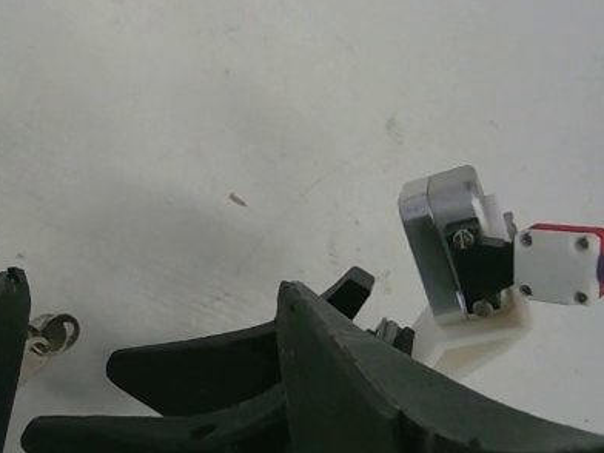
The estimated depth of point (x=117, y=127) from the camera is 32.0 cm.
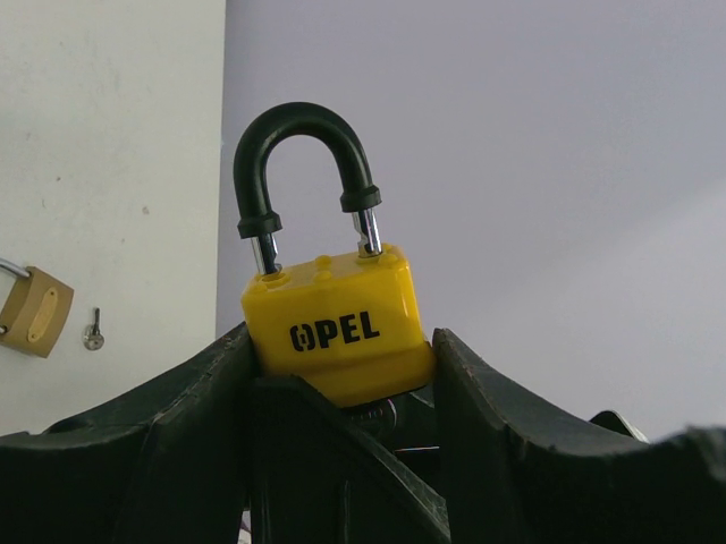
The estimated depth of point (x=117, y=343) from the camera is 54.2 cm.
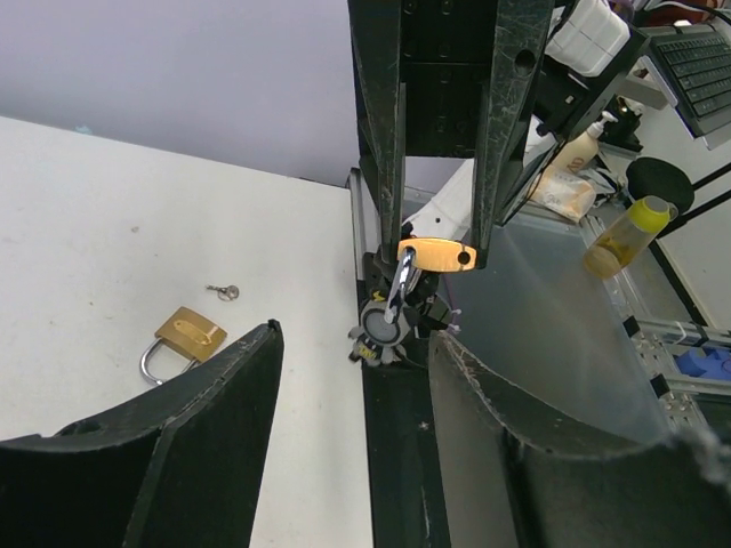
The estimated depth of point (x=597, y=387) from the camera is 76.8 cm.
